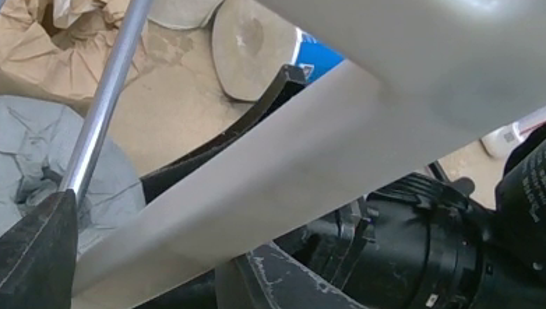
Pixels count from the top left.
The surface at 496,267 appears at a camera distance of 26 cm.
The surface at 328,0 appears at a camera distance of 6 cm.
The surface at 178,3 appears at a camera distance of 51 cm.
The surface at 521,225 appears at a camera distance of 25 cm.
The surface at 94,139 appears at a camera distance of 22 cm.
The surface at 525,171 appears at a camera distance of 25 cm.
